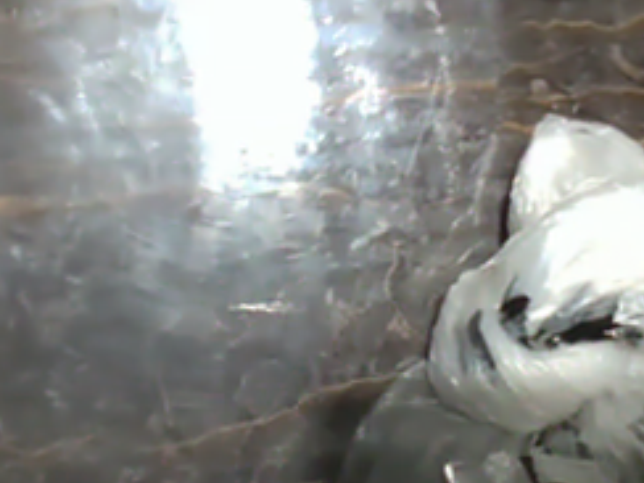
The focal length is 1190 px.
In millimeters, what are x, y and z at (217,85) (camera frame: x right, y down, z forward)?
(-29, -43, 332)

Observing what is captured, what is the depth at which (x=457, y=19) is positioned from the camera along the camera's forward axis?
33.3 centimetres

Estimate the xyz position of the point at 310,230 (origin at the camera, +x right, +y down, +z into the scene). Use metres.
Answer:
(-0.003, -0.003, 0.333)

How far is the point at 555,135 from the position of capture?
0.962ft

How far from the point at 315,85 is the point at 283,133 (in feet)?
0.052

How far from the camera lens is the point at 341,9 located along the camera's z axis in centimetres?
33.2

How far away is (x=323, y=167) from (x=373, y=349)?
5.3 centimetres

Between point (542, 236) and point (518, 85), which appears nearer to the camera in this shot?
point (542, 236)

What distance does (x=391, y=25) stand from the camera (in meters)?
0.332

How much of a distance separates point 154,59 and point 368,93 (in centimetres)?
6.0

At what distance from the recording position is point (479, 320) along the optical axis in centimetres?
28.0

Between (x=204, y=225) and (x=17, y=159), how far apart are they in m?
0.055

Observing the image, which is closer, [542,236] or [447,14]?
[542,236]

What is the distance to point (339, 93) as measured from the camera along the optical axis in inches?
13.09

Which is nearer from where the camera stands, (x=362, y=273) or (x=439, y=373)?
(x=439, y=373)

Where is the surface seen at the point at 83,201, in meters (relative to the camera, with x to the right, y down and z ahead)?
(-0.066, -0.011, 0.331)

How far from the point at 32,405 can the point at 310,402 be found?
0.252ft

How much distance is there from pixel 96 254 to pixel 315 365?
0.068m

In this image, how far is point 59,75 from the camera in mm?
330

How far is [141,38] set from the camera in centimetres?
33.0

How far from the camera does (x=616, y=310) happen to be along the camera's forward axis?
26.7 cm
